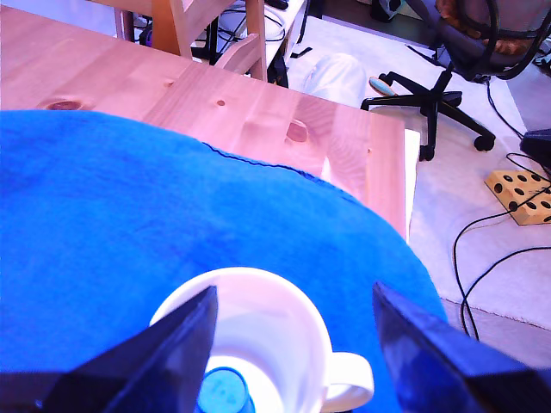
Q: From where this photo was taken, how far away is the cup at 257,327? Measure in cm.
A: 19.6 centimeters
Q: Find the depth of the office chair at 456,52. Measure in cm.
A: 146.3 centimeters
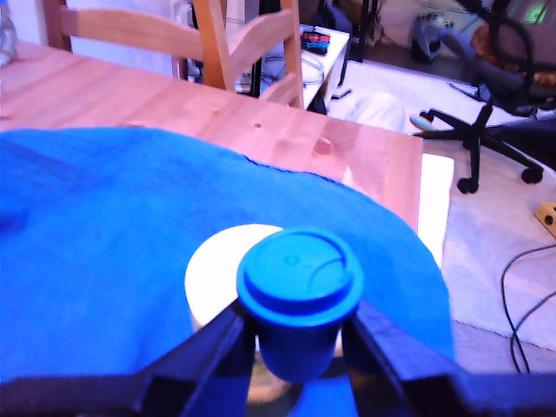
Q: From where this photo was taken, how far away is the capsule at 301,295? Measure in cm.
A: 9.3 centimeters
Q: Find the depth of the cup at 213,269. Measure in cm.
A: 22.8 centimeters
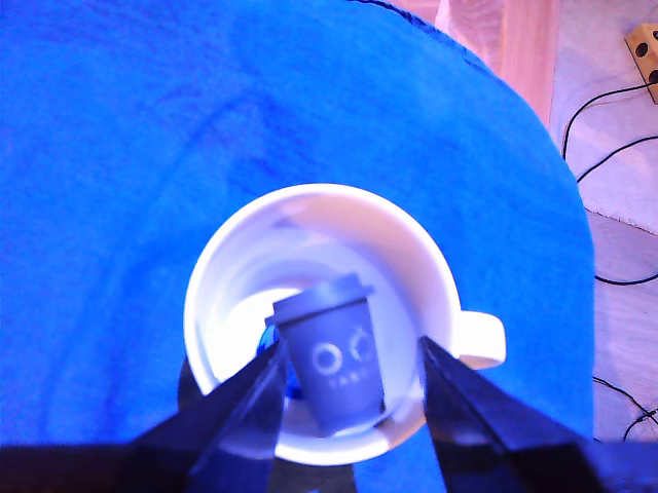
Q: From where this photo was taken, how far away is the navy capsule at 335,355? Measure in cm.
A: 13.0 centimeters
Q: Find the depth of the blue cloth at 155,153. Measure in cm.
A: 21.7 centimeters
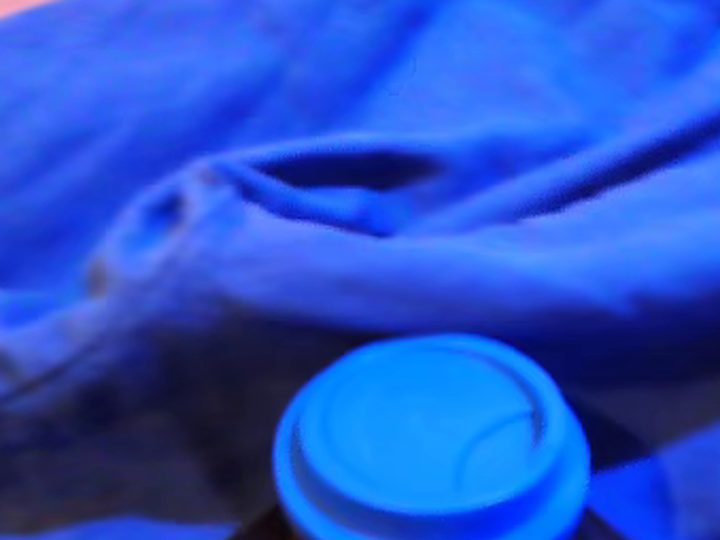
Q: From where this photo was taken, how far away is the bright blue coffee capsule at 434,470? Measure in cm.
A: 9.4 centimeters
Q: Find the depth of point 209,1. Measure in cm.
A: 18.6 centimeters
